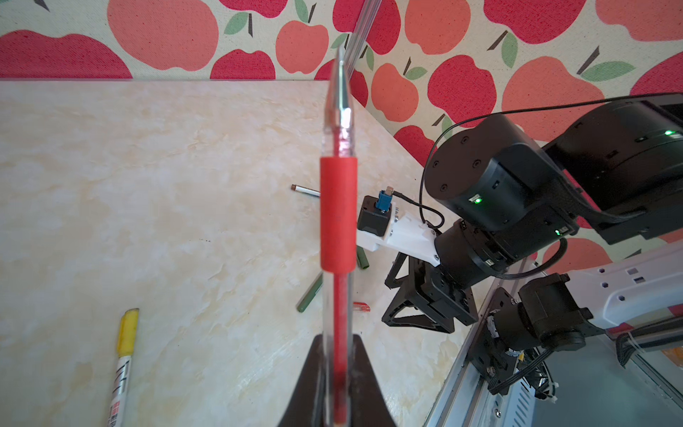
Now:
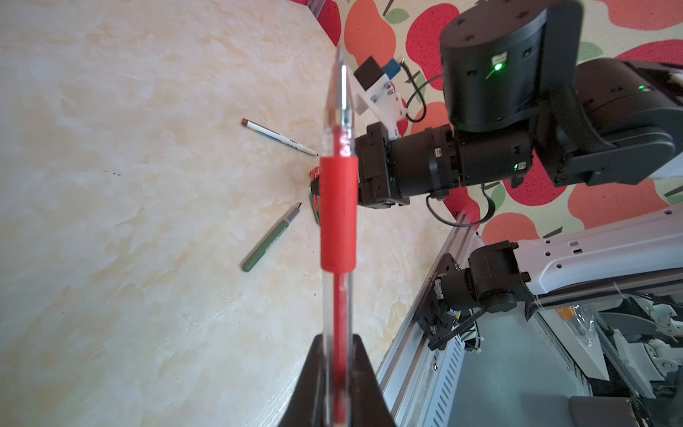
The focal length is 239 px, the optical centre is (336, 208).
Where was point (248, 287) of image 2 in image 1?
[303, 326]
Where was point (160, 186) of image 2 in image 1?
[236, 246]
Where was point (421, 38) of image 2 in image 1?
[441, 87]
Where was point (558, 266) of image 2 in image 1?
[621, 298]
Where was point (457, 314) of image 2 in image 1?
[519, 355]
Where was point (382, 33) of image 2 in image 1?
[405, 88]
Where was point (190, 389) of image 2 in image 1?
[262, 412]
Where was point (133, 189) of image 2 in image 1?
[218, 251]
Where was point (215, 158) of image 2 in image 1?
[273, 220]
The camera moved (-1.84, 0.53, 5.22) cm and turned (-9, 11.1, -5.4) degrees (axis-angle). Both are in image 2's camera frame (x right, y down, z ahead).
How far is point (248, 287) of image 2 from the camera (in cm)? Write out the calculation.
Match in image 1: (303, 326)
Lens distortion: small, but non-square pixels can throw off triangulation
Estimated depth ≈ 26.8 cm
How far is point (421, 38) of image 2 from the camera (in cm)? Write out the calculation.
Match in image 1: (441, 87)
Lens distortion: small, but non-square pixels can throw off triangulation
Estimated depth ≈ 61.0 cm
